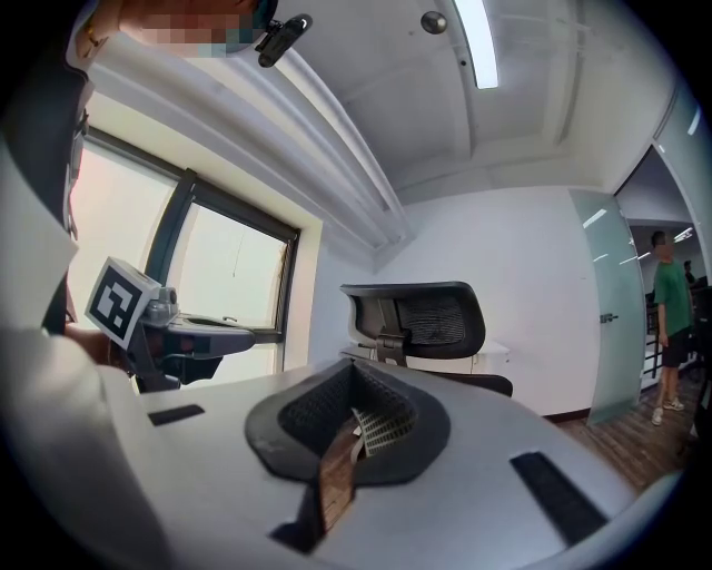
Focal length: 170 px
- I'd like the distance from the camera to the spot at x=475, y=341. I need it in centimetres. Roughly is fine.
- 28 cm
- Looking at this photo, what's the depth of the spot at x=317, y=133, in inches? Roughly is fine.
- 29 in
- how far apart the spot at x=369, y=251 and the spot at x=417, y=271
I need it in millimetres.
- 642 mm
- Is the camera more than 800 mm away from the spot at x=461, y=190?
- yes
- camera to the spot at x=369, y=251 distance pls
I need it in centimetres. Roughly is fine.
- 210 cm
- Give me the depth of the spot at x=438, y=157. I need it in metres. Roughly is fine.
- 2.08 m
